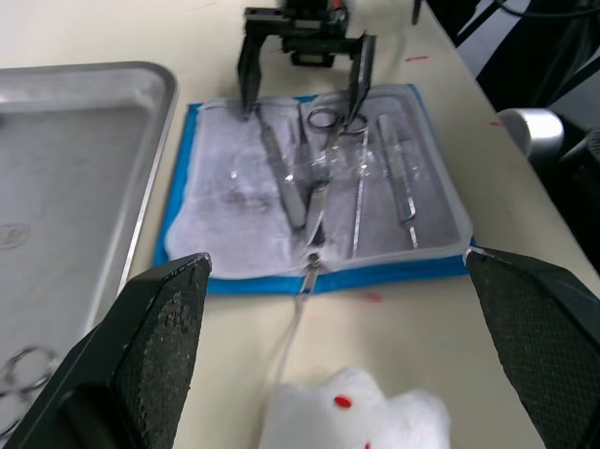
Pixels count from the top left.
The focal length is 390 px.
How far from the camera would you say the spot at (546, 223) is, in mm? ~229 mm
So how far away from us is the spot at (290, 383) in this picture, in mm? ~192 mm
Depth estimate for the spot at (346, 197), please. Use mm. ~247 mm
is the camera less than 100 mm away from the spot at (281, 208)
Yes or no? no
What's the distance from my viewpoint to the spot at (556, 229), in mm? ~226 mm
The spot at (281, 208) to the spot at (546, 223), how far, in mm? ~162 mm
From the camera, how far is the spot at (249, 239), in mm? ~236 mm
